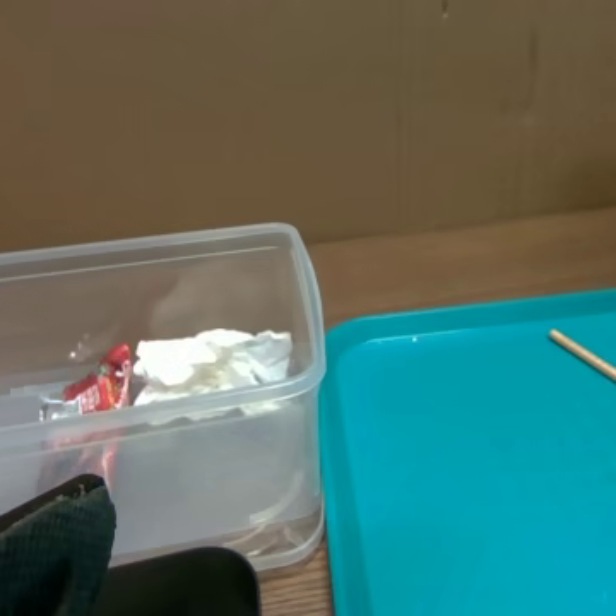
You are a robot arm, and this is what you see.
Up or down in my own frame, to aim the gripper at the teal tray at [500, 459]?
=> down
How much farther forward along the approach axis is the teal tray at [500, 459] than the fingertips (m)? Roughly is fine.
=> 0.19 m
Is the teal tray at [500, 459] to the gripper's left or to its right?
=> right
